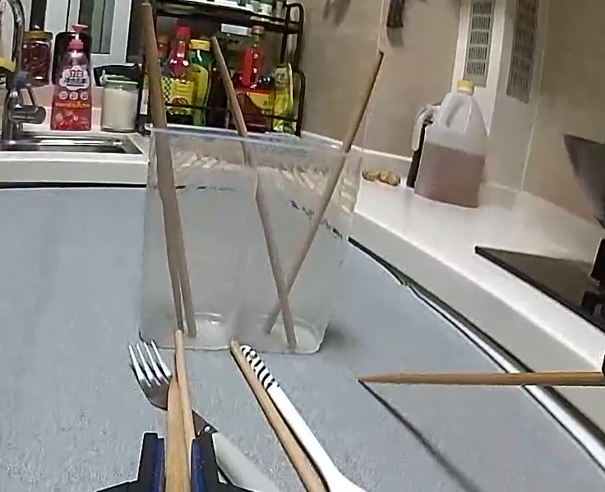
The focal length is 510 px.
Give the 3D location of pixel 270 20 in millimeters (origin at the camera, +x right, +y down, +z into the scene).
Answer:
(-58, -602, 1263)

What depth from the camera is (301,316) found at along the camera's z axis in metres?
0.38

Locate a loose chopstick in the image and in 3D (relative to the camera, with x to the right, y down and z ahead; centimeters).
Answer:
(294, 453), at (-0.1, 11.2, 26.0)

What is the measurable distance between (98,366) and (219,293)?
0.326 ft

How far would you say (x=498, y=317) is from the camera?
0.44 metres

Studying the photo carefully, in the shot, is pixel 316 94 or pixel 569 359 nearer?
pixel 569 359

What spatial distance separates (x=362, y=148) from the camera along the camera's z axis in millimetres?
1083

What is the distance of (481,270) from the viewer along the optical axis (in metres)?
0.53

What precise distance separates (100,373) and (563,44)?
114.5 cm

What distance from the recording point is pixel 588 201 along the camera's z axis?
588 millimetres

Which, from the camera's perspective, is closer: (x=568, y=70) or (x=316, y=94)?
(x=568, y=70)

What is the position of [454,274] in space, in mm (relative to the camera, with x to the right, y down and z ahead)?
(157, 25, 504)

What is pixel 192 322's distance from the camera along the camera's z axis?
1.154 feet

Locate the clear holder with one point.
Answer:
[245, 248]

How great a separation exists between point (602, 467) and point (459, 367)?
0.503 ft

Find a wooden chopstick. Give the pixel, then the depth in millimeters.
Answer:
(179, 437), 126 millimeters

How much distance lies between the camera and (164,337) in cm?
34.8

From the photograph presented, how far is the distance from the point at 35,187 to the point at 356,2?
2.676ft

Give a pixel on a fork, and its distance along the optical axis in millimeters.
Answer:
(152, 373), 308 millimeters

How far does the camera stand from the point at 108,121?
1.21 meters

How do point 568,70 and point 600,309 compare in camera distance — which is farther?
point 568,70
